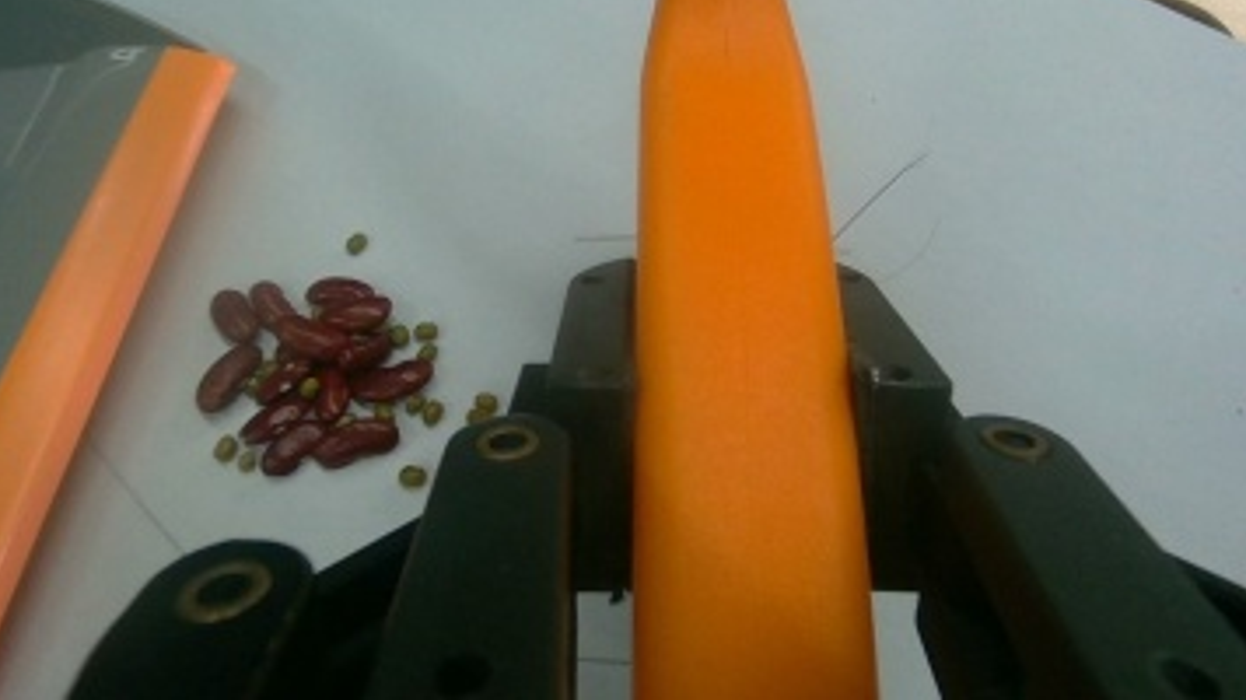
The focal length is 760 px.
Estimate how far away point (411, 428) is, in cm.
16.7
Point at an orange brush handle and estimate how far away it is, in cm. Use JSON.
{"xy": [747, 516], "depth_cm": 7.3}
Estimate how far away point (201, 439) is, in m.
0.166
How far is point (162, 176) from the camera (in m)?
0.184
